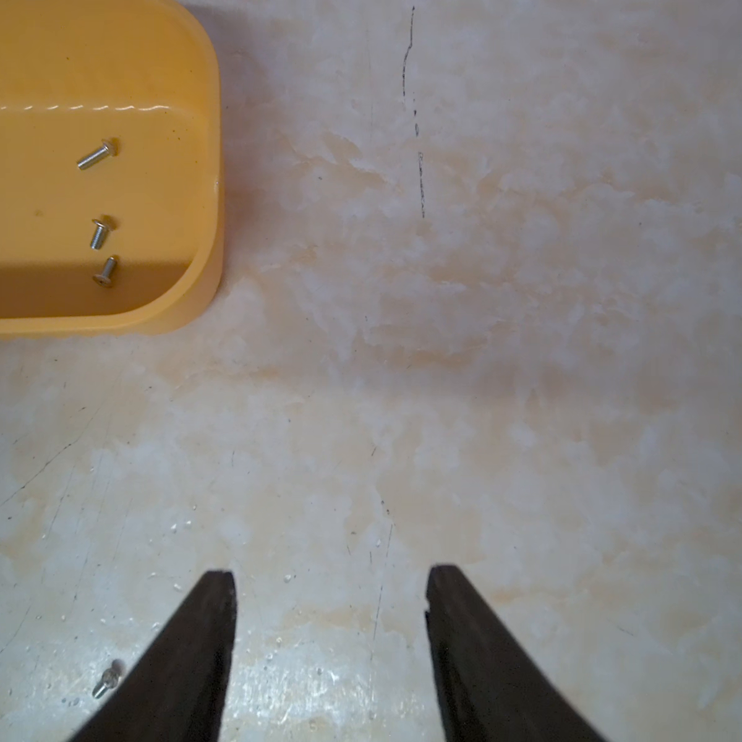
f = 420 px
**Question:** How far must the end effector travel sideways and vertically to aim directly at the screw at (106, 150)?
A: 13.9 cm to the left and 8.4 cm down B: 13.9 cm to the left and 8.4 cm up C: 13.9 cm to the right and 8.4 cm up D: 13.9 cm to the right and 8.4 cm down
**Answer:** B

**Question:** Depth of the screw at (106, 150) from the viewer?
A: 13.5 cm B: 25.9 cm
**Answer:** B

